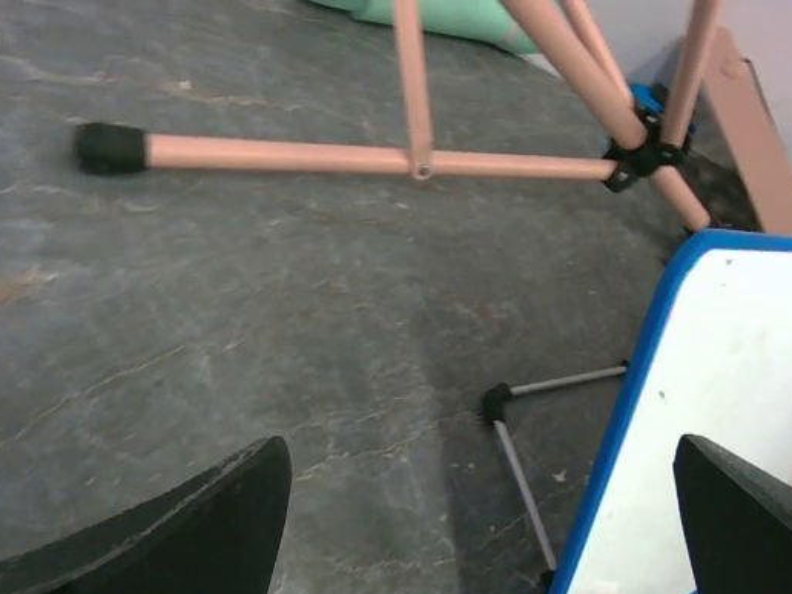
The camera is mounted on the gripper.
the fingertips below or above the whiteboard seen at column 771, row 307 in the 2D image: below
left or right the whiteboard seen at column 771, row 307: right
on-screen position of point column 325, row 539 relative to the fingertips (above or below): below
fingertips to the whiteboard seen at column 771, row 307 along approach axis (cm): 11
